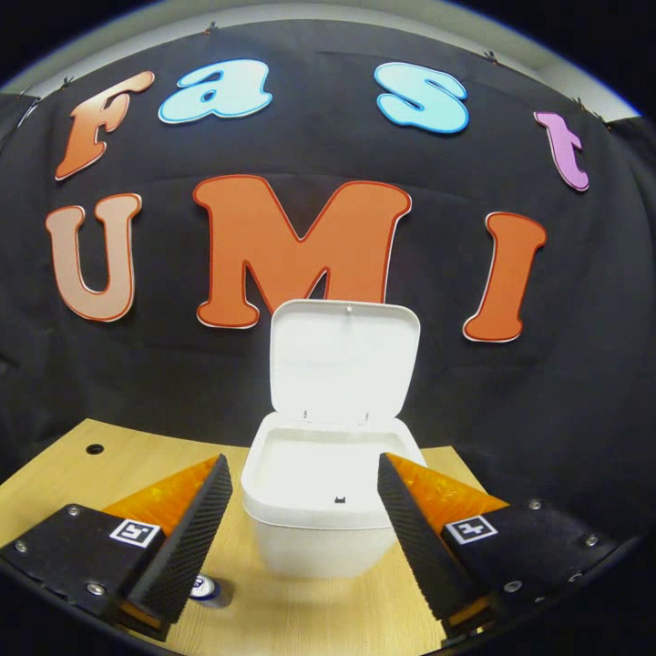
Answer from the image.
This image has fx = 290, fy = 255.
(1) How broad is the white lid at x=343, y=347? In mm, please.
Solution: Looks like 188 mm.
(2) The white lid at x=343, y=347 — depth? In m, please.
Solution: Roughly 0.37 m.
